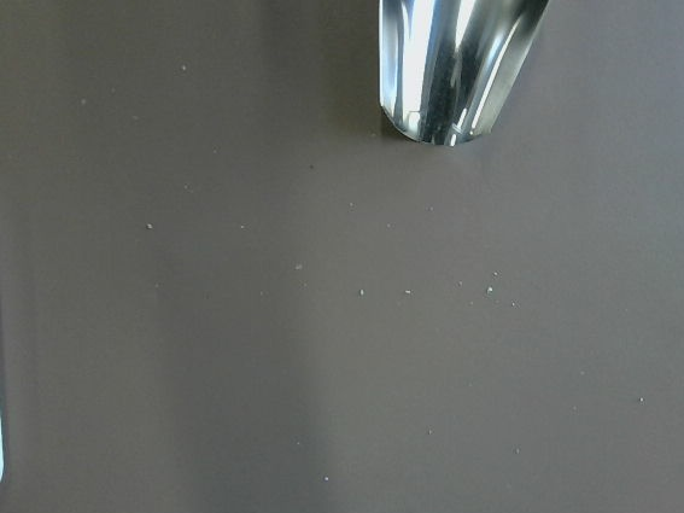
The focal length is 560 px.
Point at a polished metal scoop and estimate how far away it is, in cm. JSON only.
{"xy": [460, 21], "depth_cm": 32.1}
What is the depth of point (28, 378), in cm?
35.3
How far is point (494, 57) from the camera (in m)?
0.321
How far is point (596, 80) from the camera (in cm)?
34.8
